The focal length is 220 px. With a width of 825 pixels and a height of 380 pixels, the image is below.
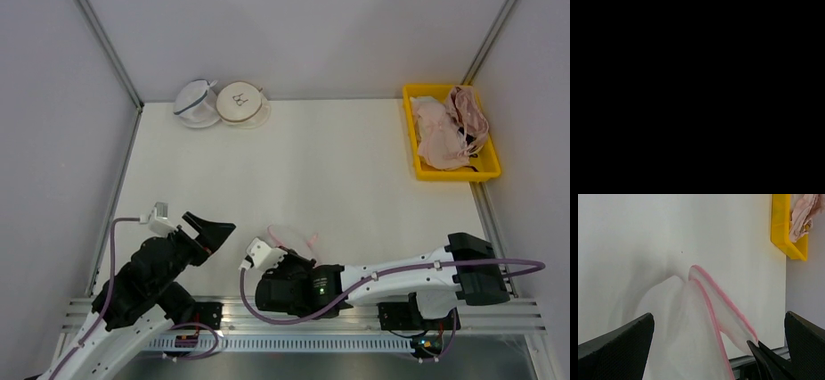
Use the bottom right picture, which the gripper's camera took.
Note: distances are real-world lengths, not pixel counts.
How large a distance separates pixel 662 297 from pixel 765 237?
47.8cm

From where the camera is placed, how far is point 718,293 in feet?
0.938

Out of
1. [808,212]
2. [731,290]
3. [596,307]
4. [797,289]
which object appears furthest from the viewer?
[797,289]

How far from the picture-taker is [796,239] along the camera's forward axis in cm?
80.0

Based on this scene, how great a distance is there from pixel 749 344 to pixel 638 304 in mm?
167

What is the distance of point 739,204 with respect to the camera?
564mm

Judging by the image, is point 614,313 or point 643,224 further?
point 643,224

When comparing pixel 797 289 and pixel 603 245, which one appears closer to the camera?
pixel 603 245

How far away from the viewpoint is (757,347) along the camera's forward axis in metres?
0.279

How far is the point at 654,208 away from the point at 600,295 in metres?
0.158

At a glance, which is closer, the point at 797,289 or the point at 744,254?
the point at 744,254

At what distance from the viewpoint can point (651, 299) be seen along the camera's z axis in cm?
33.0

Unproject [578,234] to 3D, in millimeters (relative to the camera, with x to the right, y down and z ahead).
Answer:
(-143, -61, 269)

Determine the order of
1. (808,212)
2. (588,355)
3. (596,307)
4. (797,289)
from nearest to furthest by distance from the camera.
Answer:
(588,355) < (596,307) < (808,212) < (797,289)

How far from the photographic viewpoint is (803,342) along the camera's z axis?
110mm

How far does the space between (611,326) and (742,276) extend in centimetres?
36.0

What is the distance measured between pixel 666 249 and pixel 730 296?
0.697ft

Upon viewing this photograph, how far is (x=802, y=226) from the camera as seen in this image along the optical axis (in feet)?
2.538

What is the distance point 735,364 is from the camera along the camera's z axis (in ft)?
1.732

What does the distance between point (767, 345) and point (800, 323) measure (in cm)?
60.6

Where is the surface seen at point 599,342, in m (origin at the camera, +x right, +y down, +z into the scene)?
(-0.044, 0.024, 0.099)

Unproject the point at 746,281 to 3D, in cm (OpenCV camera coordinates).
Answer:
(12.1, -1.4, 58.4)

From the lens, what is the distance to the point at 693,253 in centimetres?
42.2
